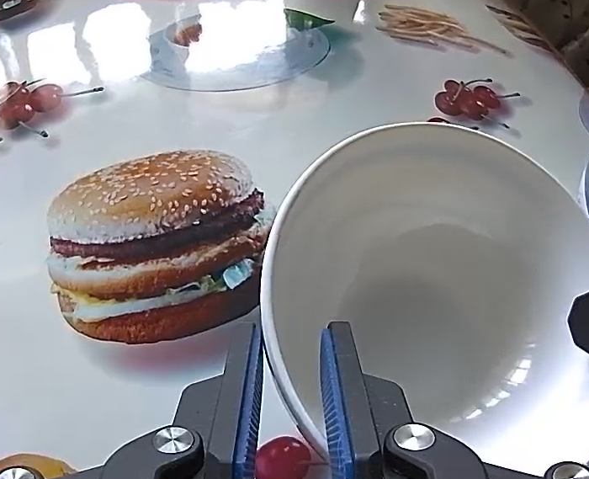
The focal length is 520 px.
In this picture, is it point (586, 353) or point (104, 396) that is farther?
point (104, 396)

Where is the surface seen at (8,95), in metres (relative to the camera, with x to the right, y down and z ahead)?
(-0.140, -0.069, 0.218)

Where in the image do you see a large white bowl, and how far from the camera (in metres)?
[425,291], 0.159 metres

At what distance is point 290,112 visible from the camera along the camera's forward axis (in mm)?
246

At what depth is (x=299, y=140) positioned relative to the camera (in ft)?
0.78

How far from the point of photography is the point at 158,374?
0.17m

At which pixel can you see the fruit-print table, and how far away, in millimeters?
(139, 64), 244 millimeters

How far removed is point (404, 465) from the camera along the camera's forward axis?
0.08 metres

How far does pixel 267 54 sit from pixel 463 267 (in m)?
0.17

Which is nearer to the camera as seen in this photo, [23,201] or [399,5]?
[23,201]

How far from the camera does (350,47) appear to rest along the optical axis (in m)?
0.28

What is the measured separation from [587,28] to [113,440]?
580 mm

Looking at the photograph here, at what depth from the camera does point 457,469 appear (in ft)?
0.24

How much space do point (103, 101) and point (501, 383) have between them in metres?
0.21

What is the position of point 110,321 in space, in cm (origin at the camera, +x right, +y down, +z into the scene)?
(-6.6, 3.0, 17.8)

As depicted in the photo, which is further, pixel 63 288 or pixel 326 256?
pixel 63 288

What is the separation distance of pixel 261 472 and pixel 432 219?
10.1 cm

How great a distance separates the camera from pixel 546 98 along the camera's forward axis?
297 mm

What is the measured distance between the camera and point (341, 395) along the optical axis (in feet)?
0.31
